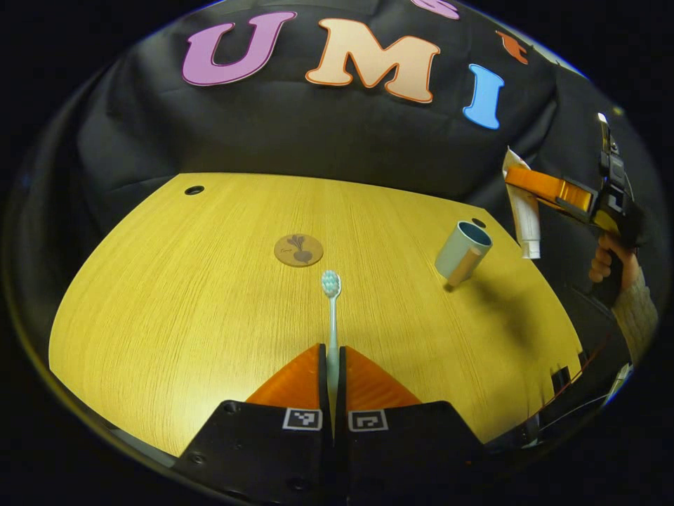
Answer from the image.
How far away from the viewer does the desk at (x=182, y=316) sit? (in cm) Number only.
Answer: 22.6
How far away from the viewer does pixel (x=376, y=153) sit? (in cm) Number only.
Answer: 57.1
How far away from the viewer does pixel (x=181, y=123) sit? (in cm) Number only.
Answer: 40.5
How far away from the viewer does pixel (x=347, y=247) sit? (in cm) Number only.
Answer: 39.8
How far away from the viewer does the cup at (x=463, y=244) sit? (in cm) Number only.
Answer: 31.9
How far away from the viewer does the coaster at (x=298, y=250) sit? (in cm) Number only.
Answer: 37.3
